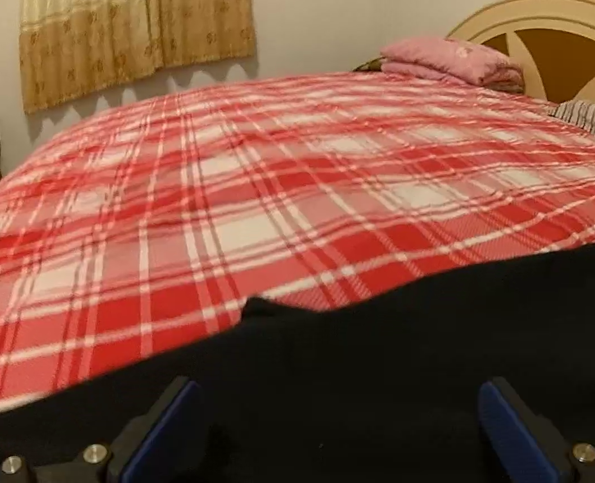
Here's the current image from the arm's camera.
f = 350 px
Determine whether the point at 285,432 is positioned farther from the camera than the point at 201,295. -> No.
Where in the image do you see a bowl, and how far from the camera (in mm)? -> Can't see any bowl.
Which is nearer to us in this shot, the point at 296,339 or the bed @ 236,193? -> point at 296,339
